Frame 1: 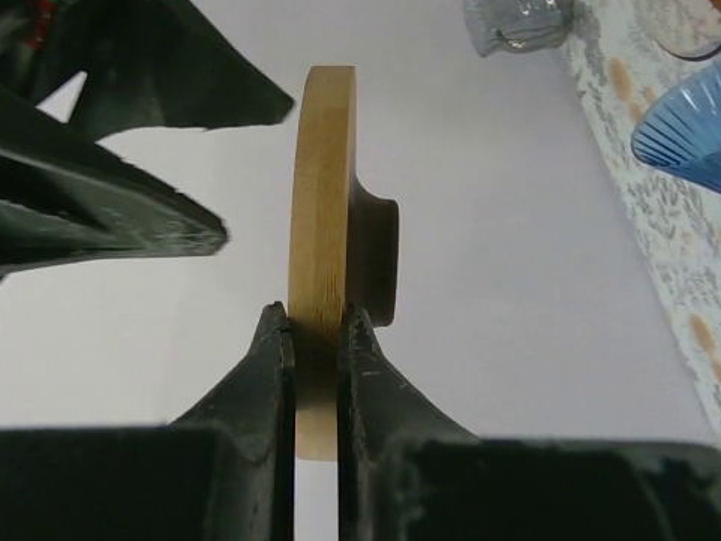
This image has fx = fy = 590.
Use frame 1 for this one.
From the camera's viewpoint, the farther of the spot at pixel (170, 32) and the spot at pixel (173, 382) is the spot at pixel (173, 382).
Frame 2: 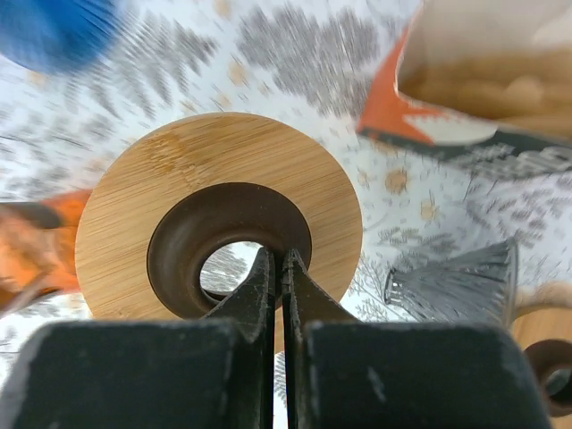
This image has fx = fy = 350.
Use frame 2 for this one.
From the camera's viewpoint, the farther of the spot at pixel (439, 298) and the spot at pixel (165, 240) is the spot at pixel (439, 298).
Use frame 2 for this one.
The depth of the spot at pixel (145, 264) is one hundred thirty-five millimetres.
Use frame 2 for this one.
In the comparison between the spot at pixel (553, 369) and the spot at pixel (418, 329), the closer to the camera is the spot at pixel (418, 329).
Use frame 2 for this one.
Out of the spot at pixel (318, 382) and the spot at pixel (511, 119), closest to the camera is the spot at pixel (318, 382).
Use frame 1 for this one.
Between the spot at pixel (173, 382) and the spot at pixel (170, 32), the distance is five hundred seventy-three millimetres.
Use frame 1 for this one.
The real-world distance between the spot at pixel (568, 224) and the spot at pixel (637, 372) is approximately one hundred eighty millimetres.
